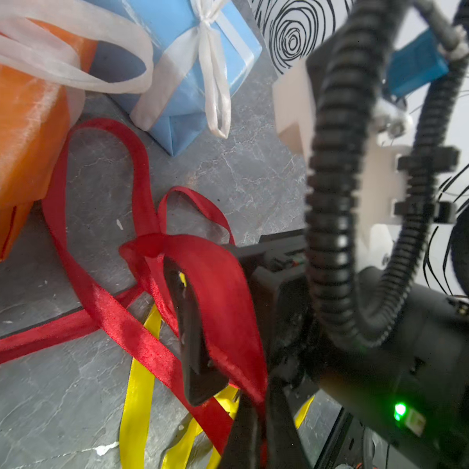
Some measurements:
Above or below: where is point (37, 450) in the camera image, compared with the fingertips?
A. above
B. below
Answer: B.
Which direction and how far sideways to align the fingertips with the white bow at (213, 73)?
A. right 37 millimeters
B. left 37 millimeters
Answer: B.
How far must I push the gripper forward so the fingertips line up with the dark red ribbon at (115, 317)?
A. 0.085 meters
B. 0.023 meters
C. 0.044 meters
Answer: A.
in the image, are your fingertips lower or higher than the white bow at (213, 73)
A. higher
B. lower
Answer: B.
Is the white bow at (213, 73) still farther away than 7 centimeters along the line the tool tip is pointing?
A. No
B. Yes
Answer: B.
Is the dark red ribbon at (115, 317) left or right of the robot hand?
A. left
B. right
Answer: A.
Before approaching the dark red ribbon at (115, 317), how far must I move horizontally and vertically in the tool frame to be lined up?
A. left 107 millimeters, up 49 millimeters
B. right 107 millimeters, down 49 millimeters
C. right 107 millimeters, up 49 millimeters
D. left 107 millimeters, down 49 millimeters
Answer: D.
